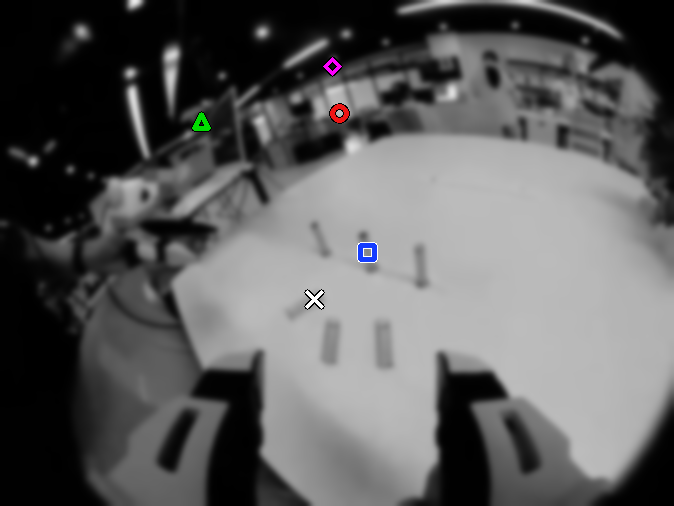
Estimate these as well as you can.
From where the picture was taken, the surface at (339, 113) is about 495 centimeters away.
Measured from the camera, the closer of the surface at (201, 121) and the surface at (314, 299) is the surface at (314, 299).
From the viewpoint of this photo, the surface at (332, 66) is 422 centimeters away.
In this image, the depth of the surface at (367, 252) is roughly 29 centimeters.
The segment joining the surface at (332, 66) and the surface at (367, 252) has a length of 633 centimeters.
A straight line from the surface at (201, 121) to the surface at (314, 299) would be 648 centimeters long.
